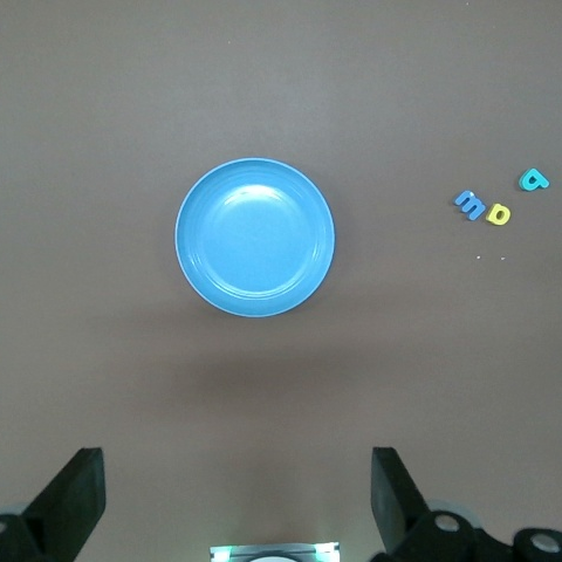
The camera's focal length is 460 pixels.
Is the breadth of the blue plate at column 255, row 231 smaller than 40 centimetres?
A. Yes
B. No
A.

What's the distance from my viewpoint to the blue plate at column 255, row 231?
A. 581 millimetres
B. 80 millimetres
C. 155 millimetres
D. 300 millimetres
A.

